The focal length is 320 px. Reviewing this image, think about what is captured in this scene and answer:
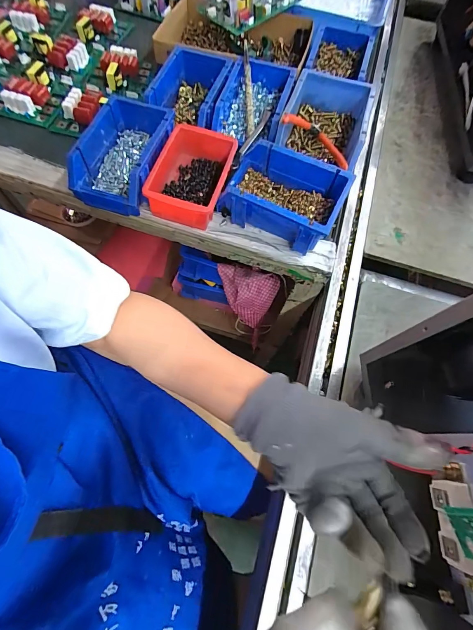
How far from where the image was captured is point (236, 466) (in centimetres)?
45.2

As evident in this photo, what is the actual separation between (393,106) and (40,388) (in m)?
0.754

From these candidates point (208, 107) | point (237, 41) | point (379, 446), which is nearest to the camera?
point (379, 446)

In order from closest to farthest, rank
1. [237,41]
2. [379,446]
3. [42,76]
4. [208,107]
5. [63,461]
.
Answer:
1. [379,446]
2. [63,461]
3. [208,107]
4. [42,76]
5. [237,41]

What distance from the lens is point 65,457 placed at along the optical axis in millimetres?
381

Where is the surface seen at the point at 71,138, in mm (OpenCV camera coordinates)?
(-275, -295, 499)

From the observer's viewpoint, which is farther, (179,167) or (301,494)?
(179,167)

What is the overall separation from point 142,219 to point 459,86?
26.90 inches

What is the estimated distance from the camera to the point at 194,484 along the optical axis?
0.451 metres

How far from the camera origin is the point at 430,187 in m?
0.545

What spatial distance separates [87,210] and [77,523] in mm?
415

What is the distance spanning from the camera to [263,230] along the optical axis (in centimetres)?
46.5

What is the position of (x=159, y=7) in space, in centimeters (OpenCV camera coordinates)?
(-16.9, -67.6, 64.4)

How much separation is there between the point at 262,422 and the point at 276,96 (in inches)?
21.02

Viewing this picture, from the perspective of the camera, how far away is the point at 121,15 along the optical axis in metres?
0.658

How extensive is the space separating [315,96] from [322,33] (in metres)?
0.176

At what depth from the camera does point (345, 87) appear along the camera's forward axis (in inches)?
19.34

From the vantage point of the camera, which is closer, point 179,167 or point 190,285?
point 179,167

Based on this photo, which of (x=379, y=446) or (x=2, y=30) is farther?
(x=2, y=30)

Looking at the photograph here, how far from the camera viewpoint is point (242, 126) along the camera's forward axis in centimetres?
50.4

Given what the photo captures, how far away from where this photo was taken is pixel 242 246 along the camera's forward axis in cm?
45.0

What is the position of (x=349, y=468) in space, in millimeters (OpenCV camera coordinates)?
(88, 120, 266)

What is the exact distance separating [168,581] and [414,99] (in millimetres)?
911
